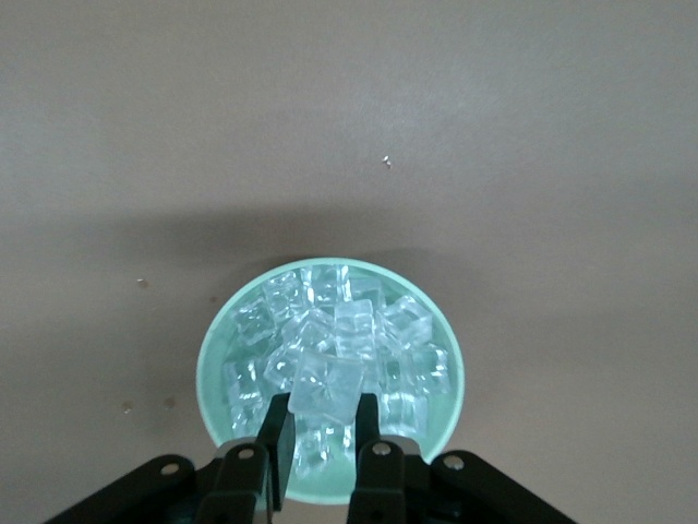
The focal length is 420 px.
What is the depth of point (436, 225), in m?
0.249
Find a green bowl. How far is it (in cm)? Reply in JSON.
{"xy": [333, 486], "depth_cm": 23.3}
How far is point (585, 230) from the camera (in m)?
0.250
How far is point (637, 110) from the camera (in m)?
0.237
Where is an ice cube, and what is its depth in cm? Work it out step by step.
Location: (406, 321)
Edges: (385, 336), (428, 311)
Size in pixels = √((428 − 385)² + (336 − 311)²) = 50 px
Real size ≈ 2.7 cm
Distance from the camera = focal length × real size / size in pixels = 420 × 2.7 / 50 = 22.7 cm
